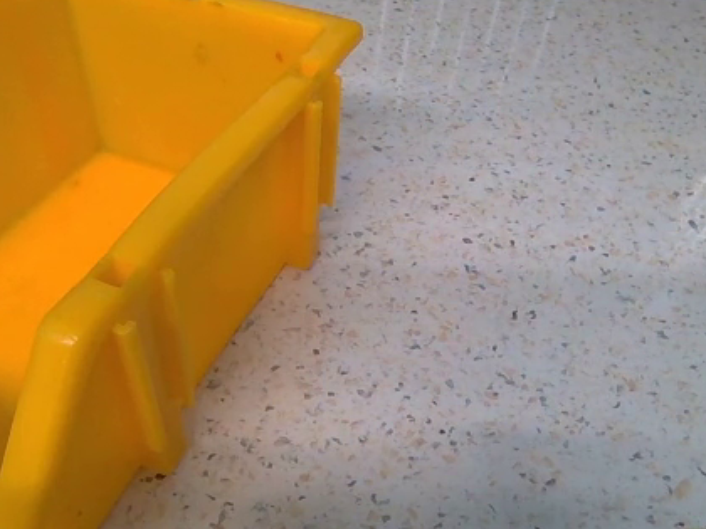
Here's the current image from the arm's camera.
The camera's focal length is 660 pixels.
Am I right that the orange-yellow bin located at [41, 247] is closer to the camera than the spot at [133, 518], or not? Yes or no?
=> no
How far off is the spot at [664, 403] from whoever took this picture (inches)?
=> 8.4 inches
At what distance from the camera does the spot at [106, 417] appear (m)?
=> 0.141 metres
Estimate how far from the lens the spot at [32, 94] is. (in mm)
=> 232 millimetres
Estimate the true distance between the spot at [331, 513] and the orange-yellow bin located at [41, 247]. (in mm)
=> 143 millimetres
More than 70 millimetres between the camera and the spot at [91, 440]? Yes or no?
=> yes
